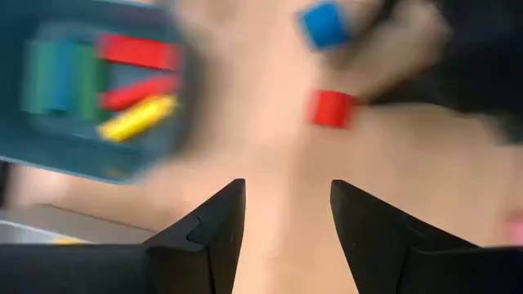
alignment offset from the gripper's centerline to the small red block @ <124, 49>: left by 14.6 centimetres and up by 6.0 centimetres
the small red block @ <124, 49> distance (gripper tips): 23.6 centimetres
